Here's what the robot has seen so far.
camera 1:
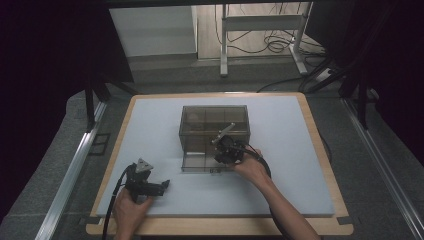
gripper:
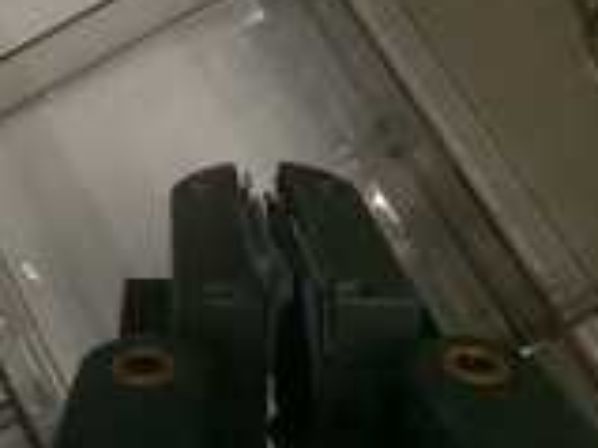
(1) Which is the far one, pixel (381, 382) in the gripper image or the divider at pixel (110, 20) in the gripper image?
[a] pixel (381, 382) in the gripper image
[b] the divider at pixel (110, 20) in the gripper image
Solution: b
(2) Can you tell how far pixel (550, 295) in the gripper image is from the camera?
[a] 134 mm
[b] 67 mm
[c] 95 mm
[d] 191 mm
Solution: a
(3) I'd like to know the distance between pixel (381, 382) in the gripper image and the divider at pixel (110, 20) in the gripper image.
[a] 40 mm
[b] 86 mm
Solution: b
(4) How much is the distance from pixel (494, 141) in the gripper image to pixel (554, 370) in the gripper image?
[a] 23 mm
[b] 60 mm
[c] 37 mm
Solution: c
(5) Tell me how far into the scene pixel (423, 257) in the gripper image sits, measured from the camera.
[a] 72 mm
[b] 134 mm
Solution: b
